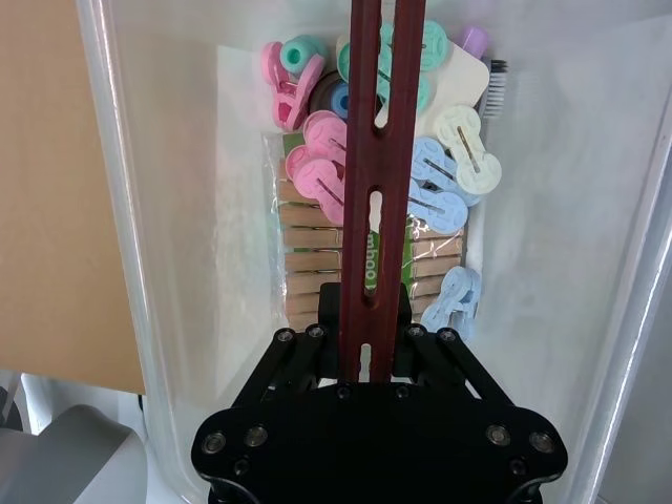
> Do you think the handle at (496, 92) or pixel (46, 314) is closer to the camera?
The handle at (496, 92)
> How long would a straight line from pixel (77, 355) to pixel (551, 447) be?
Roughly 454 mm
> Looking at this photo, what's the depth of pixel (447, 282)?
Roughly 292 mm
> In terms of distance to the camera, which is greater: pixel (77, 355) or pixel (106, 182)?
Pixel (77, 355)
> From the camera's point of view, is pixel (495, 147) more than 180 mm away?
Yes
